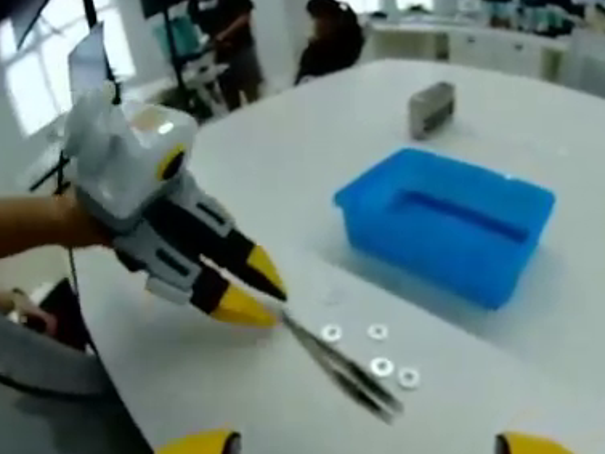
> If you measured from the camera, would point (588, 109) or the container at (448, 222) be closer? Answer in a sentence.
Weighing point (588, 109) against the container at (448, 222) for camera distance, the nearer is the container at (448, 222).
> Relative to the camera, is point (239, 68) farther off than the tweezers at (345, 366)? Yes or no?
Yes
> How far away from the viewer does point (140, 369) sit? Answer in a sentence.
Relative to the camera, point (140, 369) sits at a depth of 26 cm.
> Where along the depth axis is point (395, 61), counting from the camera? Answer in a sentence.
Point (395, 61) is at a depth of 111 cm.
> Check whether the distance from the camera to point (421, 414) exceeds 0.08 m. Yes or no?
Yes
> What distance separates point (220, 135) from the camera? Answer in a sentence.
Along the camera's viewing axis, point (220, 135) is 72 cm out.
